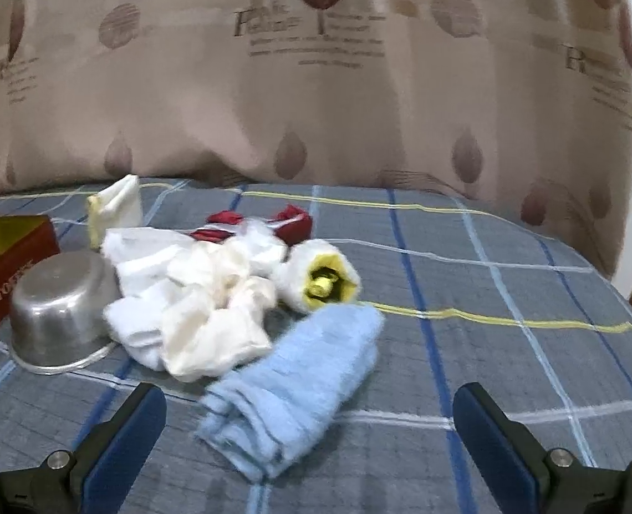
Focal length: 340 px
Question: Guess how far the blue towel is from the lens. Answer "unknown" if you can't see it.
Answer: 14.2 centimeters

